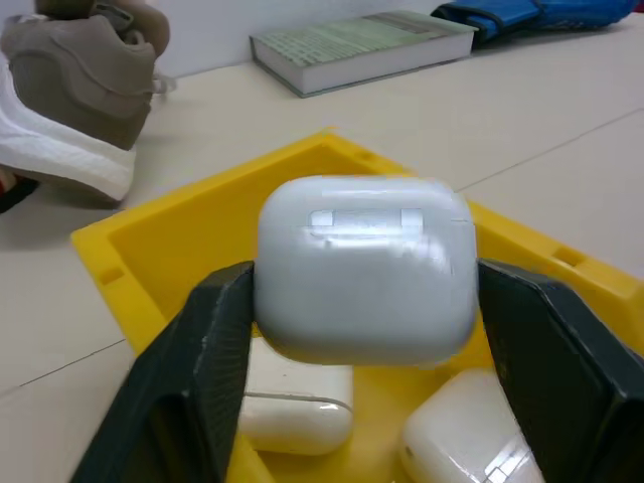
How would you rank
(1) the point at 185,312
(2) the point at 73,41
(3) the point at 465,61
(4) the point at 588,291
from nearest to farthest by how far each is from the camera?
(1) the point at 185,312, (4) the point at 588,291, (2) the point at 73,41, (3) the point at 465,61

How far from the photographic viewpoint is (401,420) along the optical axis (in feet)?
0.548

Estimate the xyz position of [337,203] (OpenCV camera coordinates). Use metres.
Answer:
(0.004, -0.010, 0.094)

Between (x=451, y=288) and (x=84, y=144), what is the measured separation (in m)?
0.274

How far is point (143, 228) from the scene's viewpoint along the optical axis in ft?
0.540

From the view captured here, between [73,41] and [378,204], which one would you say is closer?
[378,204]

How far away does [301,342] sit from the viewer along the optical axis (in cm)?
8.9

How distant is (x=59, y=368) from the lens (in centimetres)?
20.5

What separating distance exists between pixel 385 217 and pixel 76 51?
27.5cm

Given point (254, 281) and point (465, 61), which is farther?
point (465, 61)

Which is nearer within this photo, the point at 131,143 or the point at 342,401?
the point at 342,401

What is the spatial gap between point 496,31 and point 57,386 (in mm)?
632

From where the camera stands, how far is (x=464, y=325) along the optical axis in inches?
3.40

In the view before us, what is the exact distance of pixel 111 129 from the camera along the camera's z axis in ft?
0.913

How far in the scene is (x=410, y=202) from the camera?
0.093 m

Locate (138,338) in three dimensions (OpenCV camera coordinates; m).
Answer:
(-0.052, 0.027, 0.115)

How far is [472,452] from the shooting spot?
13.4 centimetres

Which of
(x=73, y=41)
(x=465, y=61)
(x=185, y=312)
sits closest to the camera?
(x=185, y=312)

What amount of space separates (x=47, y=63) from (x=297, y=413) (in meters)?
0.283

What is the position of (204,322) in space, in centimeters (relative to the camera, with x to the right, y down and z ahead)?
(-1.9, 1.3, 6.7)

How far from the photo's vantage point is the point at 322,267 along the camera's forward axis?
88mm

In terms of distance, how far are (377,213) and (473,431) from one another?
97mm
